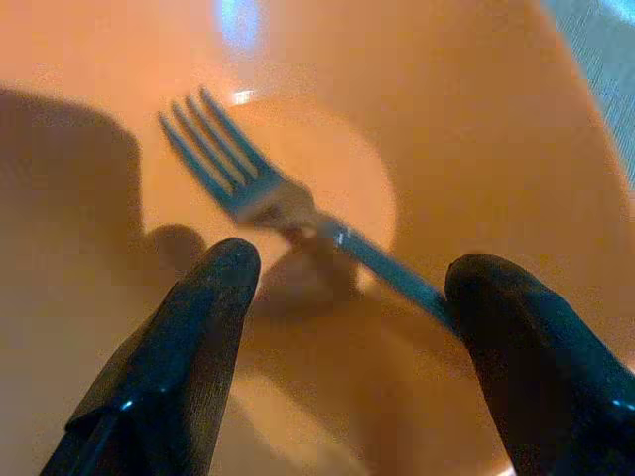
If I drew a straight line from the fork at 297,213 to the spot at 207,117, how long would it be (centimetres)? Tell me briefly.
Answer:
5 cm or so.
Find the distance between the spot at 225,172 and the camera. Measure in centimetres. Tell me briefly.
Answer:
The depth is 14 cm.
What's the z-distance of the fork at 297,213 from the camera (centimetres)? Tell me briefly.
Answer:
About 15 cm from the camera.
